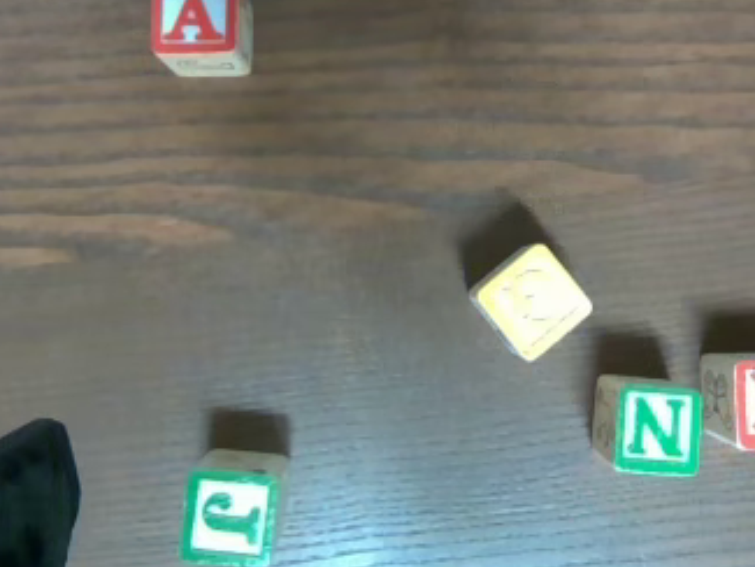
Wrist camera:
Is the yellow cube @ column 530, row 300 located at the right of the gripper, in this picture?
Options: No | Yes
-> Yes
Is the green cube @ column 649, row 419 located at the right of the gripper, in this picture?
Options: Yes | No
-> Yes
If the end effector travels 2 inches straight along where it's pointed, does it stop short of the green cube @ column 649, row 419?
Options: Yes | No
-> Yes
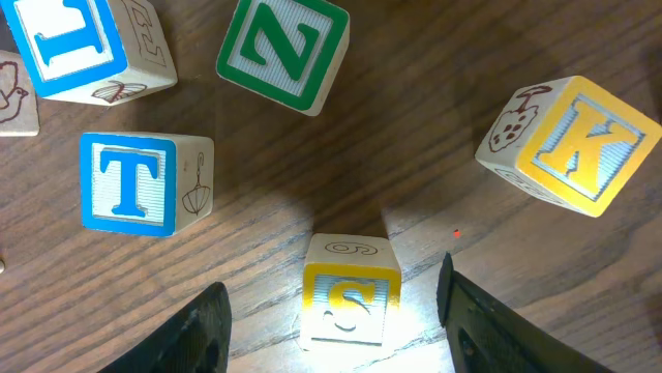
Is the green cube @ column 286, row 42 located at the right of the gripper, in this picture?
Options: No | Yes
-> No
